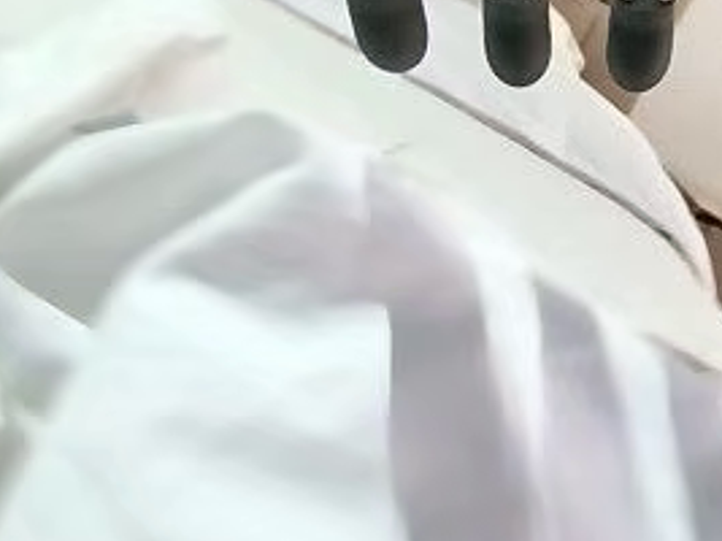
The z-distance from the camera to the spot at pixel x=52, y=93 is 0.174 m.
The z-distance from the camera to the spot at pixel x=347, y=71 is 0.561 m.
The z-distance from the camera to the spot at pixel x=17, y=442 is 0.148 m.
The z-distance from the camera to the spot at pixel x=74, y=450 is 0.157 m.
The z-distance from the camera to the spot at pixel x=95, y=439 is 0.160 m.
